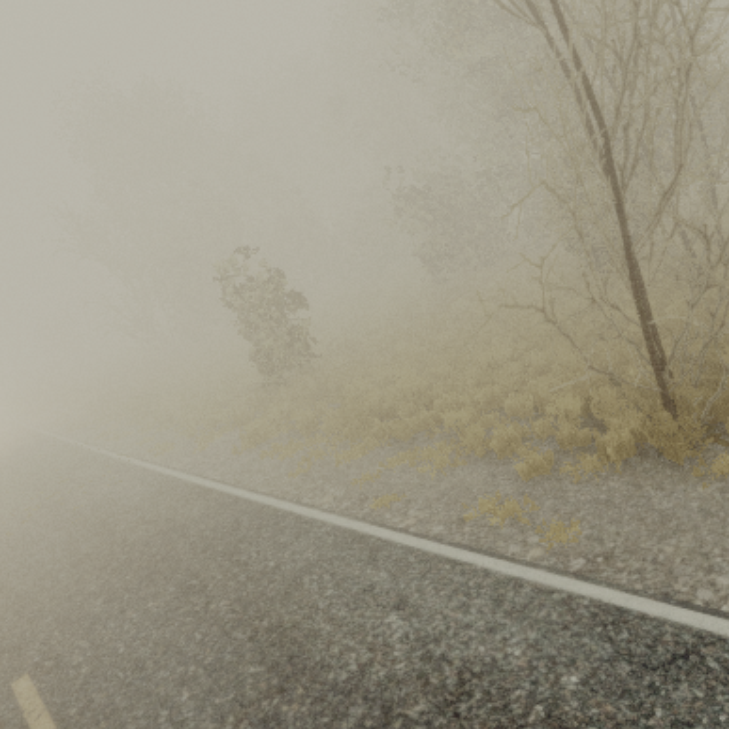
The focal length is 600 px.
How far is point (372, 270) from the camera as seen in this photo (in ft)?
111

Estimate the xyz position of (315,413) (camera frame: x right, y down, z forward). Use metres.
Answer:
(-0.95, 1.05, 12.77)

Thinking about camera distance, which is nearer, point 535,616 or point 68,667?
point 535,616

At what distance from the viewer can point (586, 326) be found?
1136 centimetres

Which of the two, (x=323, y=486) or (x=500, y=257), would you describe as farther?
(x=500, y=257)

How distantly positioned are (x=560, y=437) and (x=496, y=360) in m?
4.38

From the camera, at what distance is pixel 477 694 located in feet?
13.9

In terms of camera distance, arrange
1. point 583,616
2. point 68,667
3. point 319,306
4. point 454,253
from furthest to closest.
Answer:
1. point 319,306
2. point 454,253
3. point 68,667
4. point 583,616

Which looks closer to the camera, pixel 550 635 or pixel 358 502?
pixel 550 635

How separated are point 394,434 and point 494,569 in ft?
15.2

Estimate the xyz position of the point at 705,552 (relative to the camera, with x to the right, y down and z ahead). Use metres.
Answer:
(3.02, 1.67, 4.88)

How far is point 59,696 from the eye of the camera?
6.44 m

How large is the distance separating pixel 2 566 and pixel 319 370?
27.3ft

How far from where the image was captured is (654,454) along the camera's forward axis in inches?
263

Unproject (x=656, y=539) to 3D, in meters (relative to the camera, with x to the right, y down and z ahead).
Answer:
(2.77, 1.66, 5.30)

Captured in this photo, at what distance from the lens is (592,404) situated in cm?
797

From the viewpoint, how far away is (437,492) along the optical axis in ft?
26.1

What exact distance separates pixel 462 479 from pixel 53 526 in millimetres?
8491

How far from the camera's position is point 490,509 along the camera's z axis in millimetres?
6895

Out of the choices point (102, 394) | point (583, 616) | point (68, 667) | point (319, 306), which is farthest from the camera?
point (319, 306)
